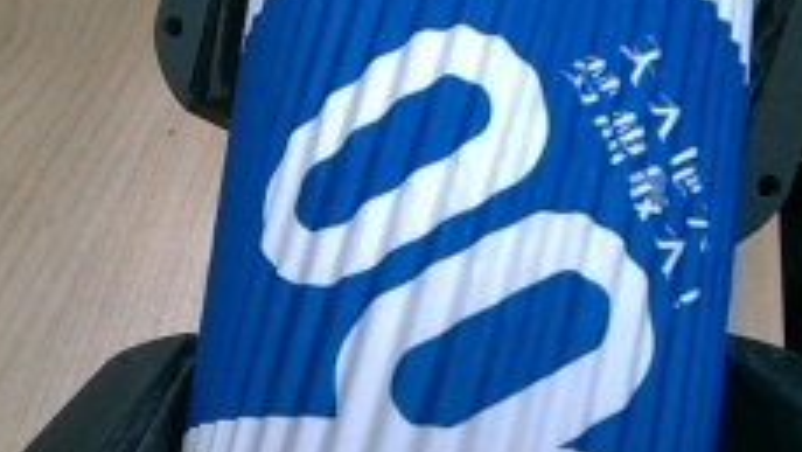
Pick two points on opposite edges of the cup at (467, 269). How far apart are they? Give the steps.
Physical span ≈ 5.1 cm
Endpoints: (215, 244), (727, 296)
Span in pixels = √((727 − 215)² + (296 − 244)²) = 515 px
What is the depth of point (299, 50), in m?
0.07
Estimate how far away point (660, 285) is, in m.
0.07
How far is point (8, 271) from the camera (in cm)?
17.7
